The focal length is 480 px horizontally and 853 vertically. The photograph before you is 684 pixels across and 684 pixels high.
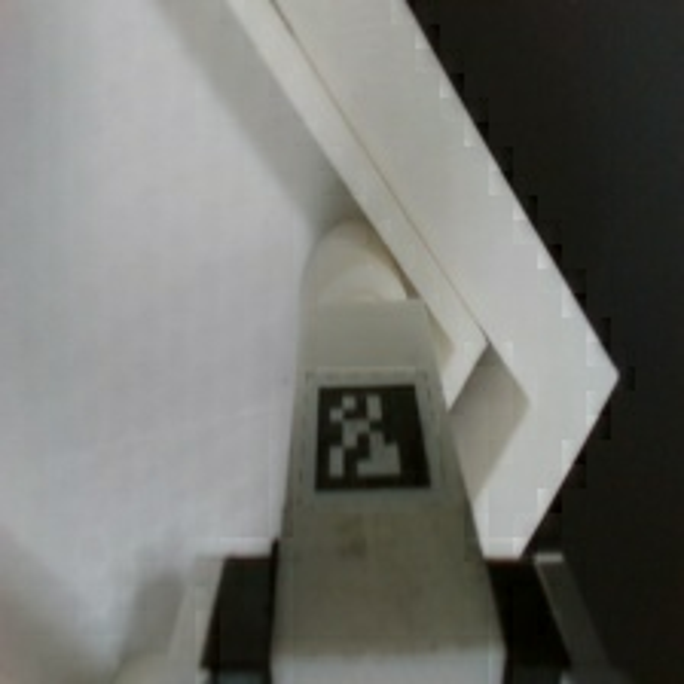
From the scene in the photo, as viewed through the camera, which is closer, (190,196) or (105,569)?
(190,196)

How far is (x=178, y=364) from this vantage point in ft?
0.511

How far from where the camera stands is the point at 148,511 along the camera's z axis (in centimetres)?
16.6

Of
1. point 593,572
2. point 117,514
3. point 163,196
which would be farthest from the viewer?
point 593,572

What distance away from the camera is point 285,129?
0.474ft

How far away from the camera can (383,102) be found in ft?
0.385

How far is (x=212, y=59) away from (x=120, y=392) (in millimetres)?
67

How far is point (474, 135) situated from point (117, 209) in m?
0.103

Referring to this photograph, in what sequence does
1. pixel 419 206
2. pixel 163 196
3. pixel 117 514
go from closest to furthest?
1. pixel 419 206
2. pixel 163 196
3. pixel 117 514

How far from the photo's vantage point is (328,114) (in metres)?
0.118

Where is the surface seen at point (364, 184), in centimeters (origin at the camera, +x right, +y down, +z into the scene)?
(0.5, -2.2, 12.3)

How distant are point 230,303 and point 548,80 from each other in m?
0.107

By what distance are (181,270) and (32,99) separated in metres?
0.047

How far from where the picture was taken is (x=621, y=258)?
16.6 cm

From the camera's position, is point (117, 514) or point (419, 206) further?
point (117, 514)

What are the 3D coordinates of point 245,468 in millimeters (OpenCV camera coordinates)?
(-35, 26, 166)

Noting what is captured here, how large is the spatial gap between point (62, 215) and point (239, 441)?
6.5cm

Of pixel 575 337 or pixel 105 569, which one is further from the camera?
pixel 105 569

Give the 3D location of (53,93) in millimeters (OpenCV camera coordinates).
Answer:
(-82, -38, 136)

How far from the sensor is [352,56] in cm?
11.4

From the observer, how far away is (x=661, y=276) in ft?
0.554

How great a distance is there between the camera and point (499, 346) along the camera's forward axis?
0.135 meters

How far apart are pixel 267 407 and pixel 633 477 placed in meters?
0.141
